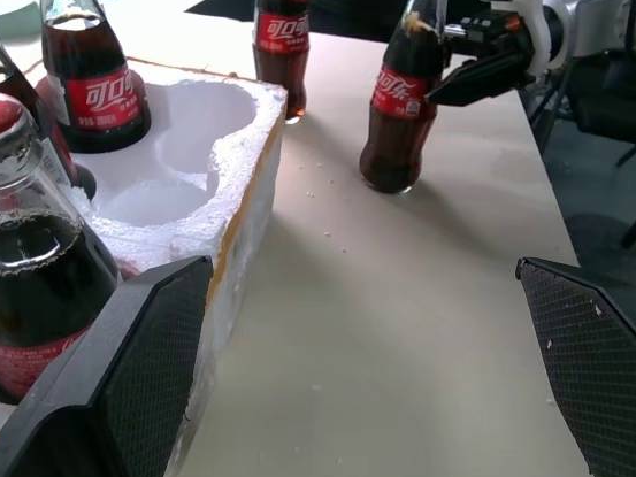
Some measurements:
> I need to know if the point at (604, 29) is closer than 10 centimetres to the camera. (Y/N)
N.
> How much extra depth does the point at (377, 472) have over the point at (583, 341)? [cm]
14.8
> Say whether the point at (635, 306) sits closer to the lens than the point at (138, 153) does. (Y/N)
Y.
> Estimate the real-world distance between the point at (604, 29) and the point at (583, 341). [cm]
38.1
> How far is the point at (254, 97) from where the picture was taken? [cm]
28.5
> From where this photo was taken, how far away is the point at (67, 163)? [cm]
23.4
